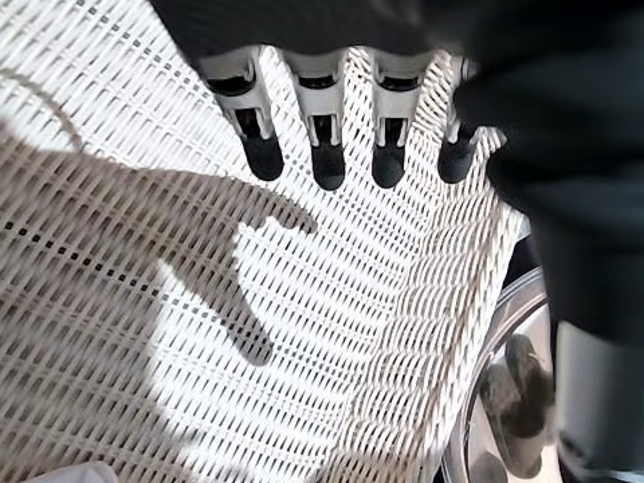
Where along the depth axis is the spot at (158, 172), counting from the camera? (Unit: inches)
8.9in
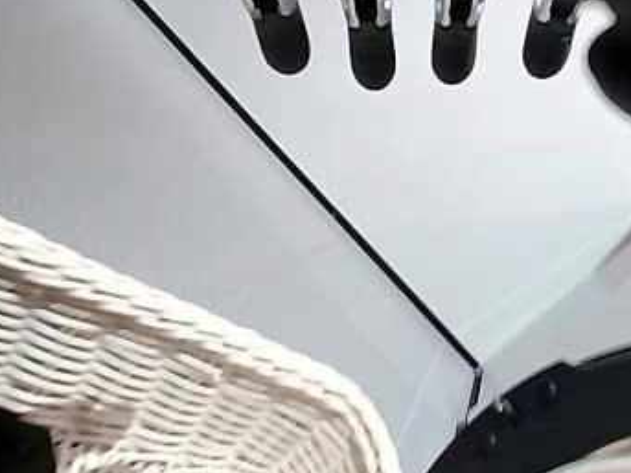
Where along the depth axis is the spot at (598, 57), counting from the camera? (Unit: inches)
2.4in
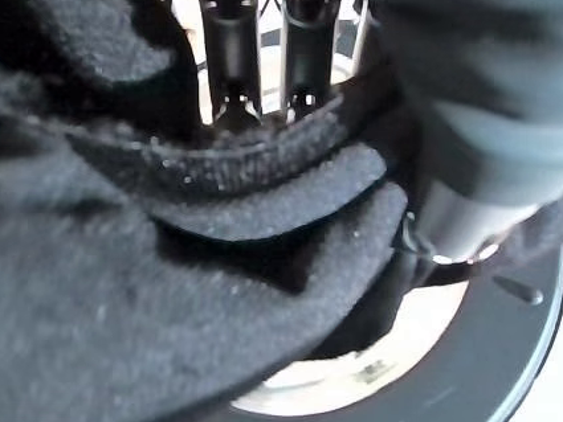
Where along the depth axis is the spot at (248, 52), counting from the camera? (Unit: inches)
4.8in
